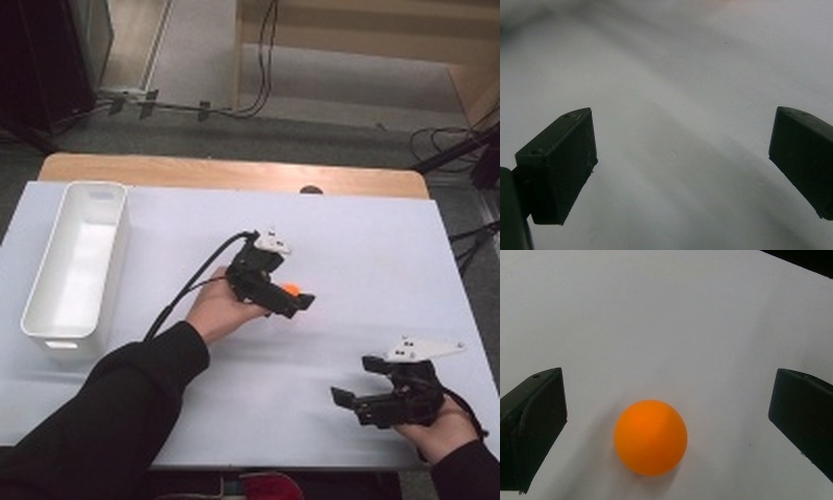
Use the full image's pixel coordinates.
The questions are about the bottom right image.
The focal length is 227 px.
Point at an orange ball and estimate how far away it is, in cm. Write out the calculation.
Position in the image: (650, 438)
Edges: (650, 400), (650, 475)
Apparent size = 475 − 400 = 75 px
Physical size ≈ 3.8 cm
Distance = focal length × physical size / apparent size = 227 × 3.8 / 75 = 11.5 cm
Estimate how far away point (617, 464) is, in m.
0.133
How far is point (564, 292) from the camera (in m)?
0.206
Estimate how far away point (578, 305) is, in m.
0.199
